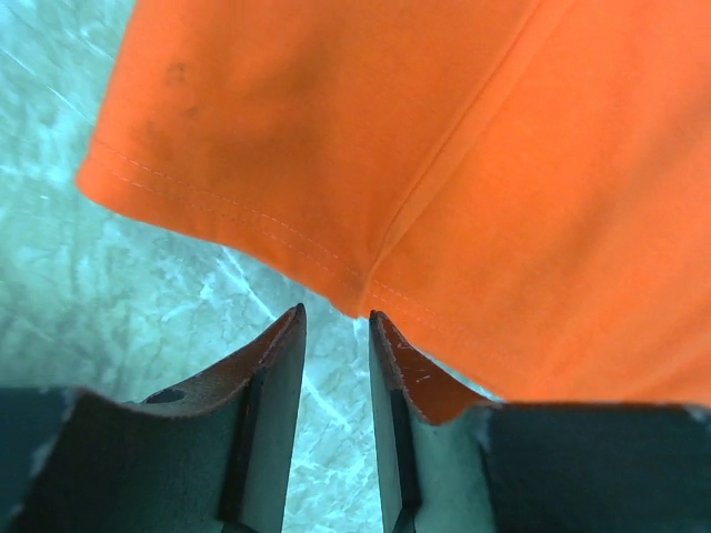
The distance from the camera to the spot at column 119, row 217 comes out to 0.169 meters.
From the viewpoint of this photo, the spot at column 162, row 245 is 0.175 meters away.
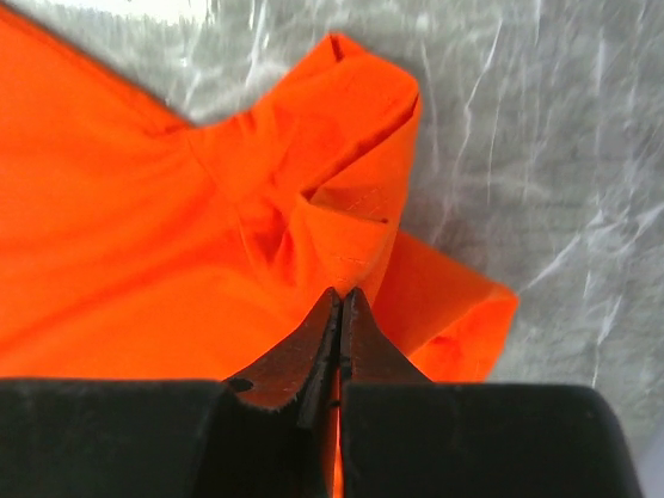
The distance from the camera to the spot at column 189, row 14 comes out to 0.188 meters.
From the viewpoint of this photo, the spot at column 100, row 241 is 0.233 meters away.
